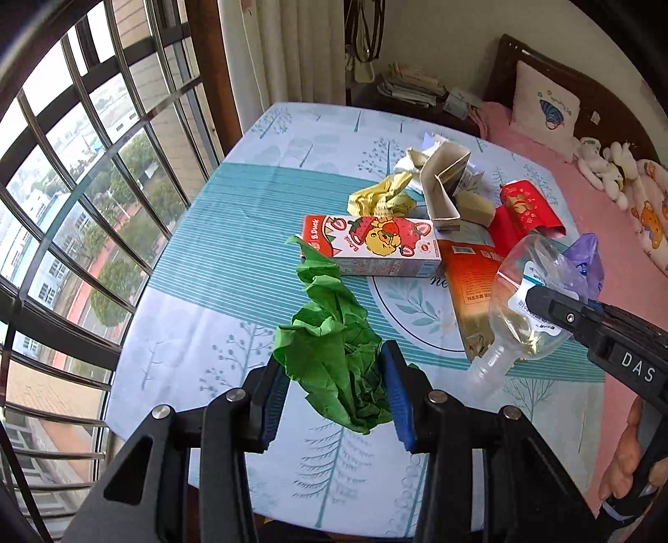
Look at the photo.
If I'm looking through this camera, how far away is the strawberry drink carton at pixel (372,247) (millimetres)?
Depth: 238 mm.
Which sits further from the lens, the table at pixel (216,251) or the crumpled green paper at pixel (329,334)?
I'd go with the table.
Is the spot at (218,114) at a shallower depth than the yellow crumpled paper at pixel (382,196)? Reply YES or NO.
NO
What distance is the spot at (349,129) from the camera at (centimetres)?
40.2 cm from the camera.
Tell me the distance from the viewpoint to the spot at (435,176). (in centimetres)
It's about 21.3 cm away.
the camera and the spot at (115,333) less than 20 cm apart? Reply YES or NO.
NO
